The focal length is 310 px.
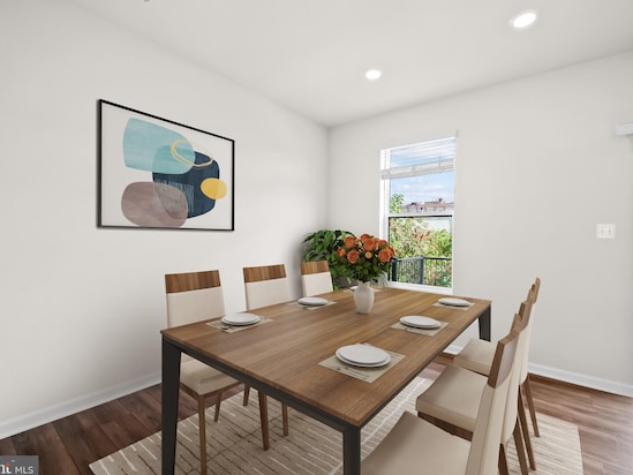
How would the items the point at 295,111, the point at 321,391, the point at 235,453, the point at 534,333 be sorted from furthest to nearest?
the point at 295,111, the point at 534,333, the point at 235,453, the point at 321,391

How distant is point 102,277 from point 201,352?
1503mm

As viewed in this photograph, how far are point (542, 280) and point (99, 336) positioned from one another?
12.1 feet

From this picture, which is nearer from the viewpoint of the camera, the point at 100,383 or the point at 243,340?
the point at 243,340

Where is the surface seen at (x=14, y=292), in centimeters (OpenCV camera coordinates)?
(-182, 33, 195)

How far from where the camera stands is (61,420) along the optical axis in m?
2.09

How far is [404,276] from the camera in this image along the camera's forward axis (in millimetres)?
3827

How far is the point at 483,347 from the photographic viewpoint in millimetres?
1954

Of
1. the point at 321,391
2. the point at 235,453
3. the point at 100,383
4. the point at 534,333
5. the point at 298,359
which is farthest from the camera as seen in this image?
the point at 534,333

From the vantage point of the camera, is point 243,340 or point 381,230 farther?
point 381,230

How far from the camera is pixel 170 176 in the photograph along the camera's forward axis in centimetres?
262

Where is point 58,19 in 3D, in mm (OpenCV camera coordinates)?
(-1677, -1425, 2082)

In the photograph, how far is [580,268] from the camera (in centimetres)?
259

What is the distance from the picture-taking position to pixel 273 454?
1.74 m

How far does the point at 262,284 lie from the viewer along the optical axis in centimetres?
230

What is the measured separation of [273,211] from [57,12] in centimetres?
225

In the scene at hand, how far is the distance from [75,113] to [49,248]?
0.92 m

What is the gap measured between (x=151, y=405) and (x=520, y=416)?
7.70 ft

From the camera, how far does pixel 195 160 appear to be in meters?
2.79

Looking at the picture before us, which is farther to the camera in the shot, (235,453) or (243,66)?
(243,66)

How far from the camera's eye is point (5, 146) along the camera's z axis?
1.91m

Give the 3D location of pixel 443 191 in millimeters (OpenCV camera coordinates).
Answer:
(1436, -514, 3442)

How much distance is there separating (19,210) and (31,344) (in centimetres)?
84
